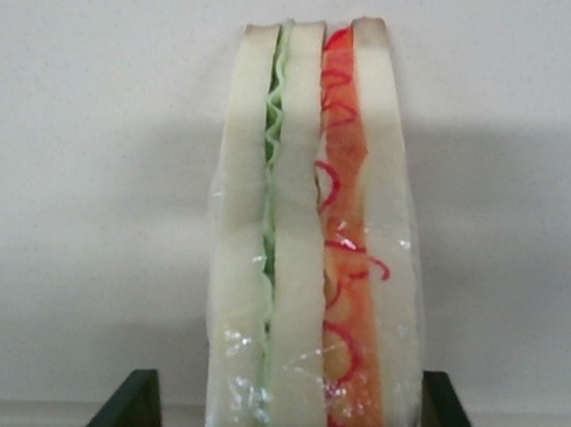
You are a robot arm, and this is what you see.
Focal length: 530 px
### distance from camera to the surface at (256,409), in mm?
120

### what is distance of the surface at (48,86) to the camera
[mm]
183

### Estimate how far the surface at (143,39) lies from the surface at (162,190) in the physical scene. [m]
0.052

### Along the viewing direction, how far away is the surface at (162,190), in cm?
19.4

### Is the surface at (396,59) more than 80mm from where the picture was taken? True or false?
True

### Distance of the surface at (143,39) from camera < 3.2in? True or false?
False

